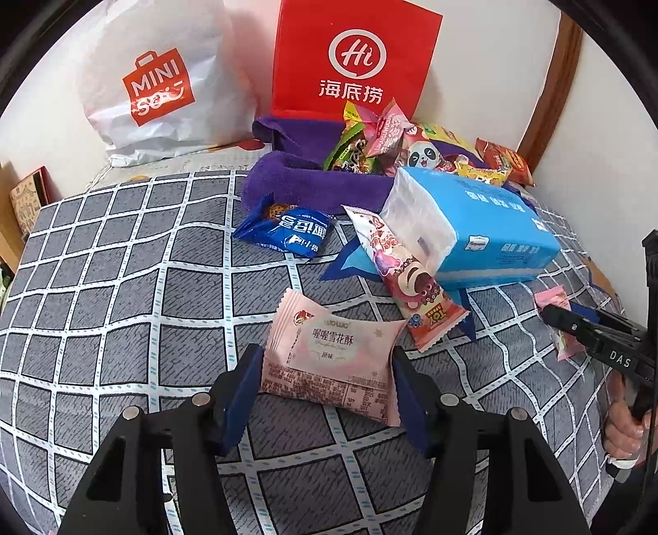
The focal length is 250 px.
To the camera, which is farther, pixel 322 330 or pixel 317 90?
pixel 317 90

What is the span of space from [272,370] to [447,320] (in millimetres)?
102

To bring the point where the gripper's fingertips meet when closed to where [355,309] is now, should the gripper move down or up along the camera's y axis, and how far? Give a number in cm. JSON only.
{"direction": "up", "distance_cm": 2.1}

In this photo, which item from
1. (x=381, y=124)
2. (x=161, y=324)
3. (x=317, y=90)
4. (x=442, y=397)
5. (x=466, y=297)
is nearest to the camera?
(x=442, y=397)

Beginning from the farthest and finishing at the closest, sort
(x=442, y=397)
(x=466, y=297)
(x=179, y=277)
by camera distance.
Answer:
(x=466, y=297) > (x=179, y=277) > (x=442, y=397)

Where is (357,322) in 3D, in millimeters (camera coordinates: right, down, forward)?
(15, 16, 114)

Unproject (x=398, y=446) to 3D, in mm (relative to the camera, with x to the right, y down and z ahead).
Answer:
(34, 73, 96)

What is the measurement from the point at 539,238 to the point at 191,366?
10.20 inches

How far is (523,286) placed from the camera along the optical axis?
191 mm

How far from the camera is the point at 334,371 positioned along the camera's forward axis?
10.5cm

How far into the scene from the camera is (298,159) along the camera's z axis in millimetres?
218

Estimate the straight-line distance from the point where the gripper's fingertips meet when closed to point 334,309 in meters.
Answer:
0.03

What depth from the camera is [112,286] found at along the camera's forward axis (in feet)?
0.42

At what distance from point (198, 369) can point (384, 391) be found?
89 millimetres

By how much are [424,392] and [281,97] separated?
1.251 ft

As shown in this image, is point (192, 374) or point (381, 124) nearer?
point (192, 374)

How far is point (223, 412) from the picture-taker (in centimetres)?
6.6

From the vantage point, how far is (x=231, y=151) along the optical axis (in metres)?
0.29

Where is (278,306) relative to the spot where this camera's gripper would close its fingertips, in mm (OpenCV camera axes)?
(-27, -24, 12)

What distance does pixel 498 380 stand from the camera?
0.413ft

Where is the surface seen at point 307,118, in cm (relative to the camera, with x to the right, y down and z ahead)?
(-2.7, -24.7, 31.1)

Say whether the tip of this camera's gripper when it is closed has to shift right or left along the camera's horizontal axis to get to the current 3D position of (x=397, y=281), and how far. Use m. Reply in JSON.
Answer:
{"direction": "right", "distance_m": 0.044}

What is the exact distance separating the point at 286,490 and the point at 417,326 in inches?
4.37

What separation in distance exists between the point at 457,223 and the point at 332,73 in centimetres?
30.3

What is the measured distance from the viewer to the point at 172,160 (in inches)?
10.31

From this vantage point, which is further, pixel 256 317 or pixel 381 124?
pixel 381 124

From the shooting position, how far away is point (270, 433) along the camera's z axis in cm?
9.5
